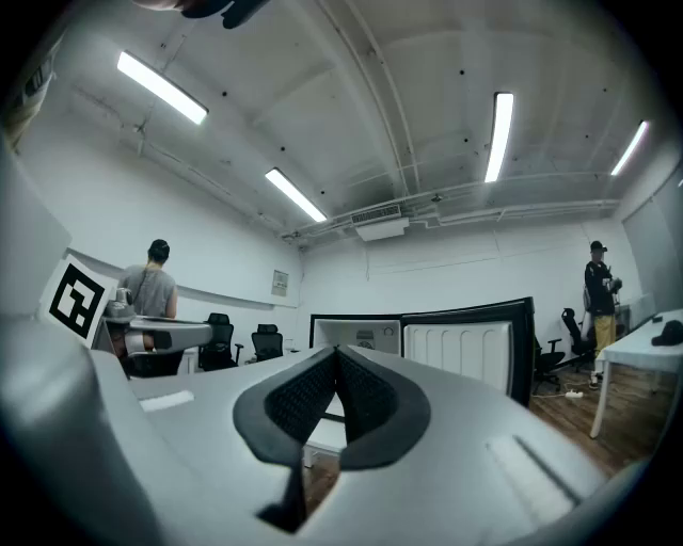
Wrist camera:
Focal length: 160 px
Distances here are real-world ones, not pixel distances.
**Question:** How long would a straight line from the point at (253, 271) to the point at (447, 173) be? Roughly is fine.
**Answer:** 14 feet.

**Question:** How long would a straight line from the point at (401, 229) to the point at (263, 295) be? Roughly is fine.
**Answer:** 10 feet.

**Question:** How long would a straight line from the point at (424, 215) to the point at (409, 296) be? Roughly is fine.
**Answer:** 5 feet.

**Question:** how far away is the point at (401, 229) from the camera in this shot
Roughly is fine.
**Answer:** 10 feet.

